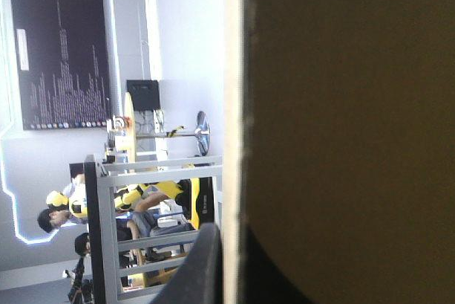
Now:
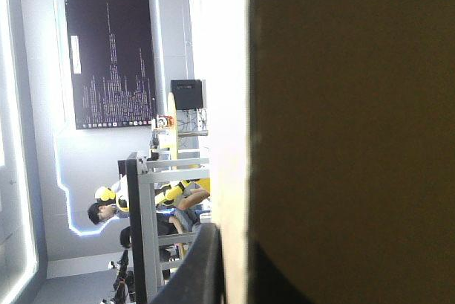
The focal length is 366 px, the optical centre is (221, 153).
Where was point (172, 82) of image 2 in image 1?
[128, 81]
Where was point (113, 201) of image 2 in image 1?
[66, 206]
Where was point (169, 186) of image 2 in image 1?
[126, 190]
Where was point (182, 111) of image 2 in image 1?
[139, 113]
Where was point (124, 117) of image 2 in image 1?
[76, 118]
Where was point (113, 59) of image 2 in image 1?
[64, 55]
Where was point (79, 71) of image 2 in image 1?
[26, 67]
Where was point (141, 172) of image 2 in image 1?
[100, 176]
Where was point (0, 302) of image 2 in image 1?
out of view
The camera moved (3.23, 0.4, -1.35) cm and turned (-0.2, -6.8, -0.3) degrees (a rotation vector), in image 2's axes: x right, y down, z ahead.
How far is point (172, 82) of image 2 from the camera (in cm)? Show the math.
Same point in image 1: (128, 81)
Lens distortion: small
Corrected for the turn = (128, 81) rotated by (0.2, 6.8, 0.3) degrees = (173, 81)
Parallax in x = 173 - 172 = 1 px, too small to triangulate
Depth ≈ 704.2 cm
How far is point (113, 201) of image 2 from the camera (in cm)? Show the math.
Same point in image 1: (66, 206)
Lens distortion: small
Corrected for the turn = (66, 206) rotated by (0.2, 6.8, 0.3) degrees = (115, 202)
Parallax in x = 115 - 113 = 2 px, too small to triangulate
Depth ≈ 361.8 cm
